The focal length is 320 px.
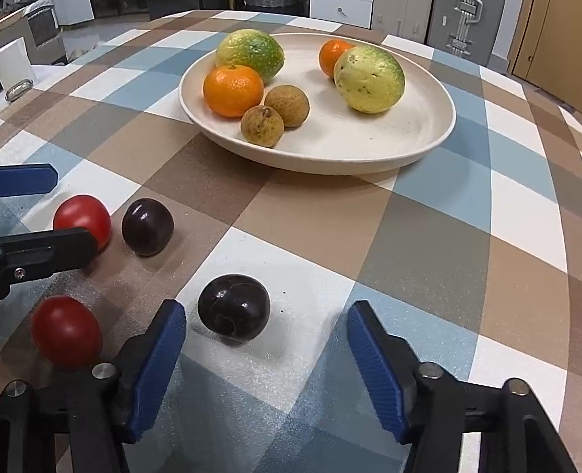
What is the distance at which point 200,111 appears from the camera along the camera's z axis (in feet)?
0.653

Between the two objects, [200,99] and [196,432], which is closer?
[196,432]

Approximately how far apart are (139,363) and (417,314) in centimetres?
11.3

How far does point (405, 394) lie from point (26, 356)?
16.0 cm

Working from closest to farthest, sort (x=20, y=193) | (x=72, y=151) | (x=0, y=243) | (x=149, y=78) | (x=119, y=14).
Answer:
(x=0, y=243) < (x=20, y=193) < (x=72, y=151) < (x=149, y=78) < (x=119, y=14)

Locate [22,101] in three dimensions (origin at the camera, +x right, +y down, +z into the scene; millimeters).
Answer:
(-326, -167, 262)

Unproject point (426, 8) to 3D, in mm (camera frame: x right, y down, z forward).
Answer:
(680, -1082, 1151)

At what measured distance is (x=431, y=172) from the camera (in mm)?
189

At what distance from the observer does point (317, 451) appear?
98mm

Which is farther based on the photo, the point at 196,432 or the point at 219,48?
the point at 219,48

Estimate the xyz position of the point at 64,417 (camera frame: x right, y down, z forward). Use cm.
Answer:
(-5.5, 4.6, 5.5)

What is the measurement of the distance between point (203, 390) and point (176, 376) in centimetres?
1.3

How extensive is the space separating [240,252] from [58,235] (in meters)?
0.083

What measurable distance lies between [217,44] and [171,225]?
27.7 centimetres

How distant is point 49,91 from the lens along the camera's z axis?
267 millimetres

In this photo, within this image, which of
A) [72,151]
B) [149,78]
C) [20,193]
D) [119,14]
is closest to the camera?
[20,193]

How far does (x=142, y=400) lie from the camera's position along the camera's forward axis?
0.067 m

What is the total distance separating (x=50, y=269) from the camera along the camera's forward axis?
0.332ft

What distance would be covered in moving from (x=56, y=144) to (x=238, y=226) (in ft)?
0.604

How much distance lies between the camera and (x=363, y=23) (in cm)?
137.0

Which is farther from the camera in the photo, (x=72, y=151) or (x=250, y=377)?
(x=72, y=151)

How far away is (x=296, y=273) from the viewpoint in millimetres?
144

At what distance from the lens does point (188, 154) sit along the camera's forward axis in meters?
0.192
